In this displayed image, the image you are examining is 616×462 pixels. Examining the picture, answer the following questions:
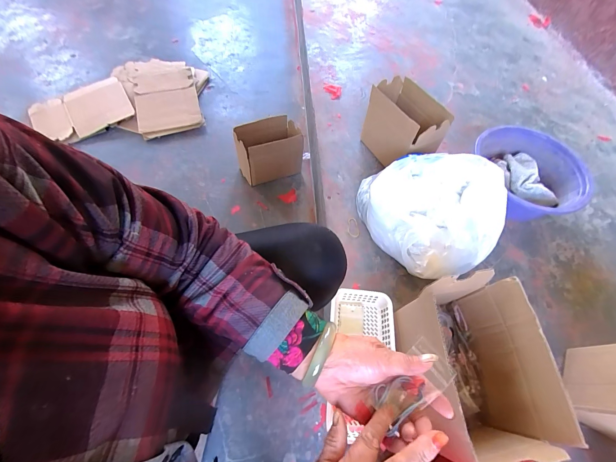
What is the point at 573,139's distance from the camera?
936 millimetres

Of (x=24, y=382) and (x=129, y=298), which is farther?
(x=129, y=298)

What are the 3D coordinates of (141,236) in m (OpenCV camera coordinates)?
(-0.147, 0.005, 0.243)

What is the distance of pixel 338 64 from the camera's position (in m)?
1.084

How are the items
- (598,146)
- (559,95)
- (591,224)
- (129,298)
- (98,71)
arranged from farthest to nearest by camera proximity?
(98,71) > (559,95) > (598,146) > (591,224) > (129,298)

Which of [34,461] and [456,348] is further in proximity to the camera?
[456,348]

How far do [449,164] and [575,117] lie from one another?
2.515 ft

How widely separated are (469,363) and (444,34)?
4.271 ft

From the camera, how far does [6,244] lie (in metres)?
0.152

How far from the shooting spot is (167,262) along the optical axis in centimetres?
27.5

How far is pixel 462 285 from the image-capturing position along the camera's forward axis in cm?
46.5

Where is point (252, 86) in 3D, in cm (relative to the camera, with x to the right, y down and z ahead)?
(-26.7, -68.7, 131.1)

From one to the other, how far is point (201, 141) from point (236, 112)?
228 mm

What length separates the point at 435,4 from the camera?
1254mm

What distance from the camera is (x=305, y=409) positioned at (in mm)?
681

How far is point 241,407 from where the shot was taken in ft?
2.216

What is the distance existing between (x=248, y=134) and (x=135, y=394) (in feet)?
2.715

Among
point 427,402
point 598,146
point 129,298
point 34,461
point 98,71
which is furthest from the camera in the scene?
point 98,71

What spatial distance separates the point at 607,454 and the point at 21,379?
2.906ft

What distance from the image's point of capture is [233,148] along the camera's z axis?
107.3 cm

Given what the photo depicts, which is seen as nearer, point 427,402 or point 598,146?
point 427,402

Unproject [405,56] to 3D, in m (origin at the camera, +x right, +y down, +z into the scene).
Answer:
(0.401, -0.716, 1.126)

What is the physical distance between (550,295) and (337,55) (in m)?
1.067
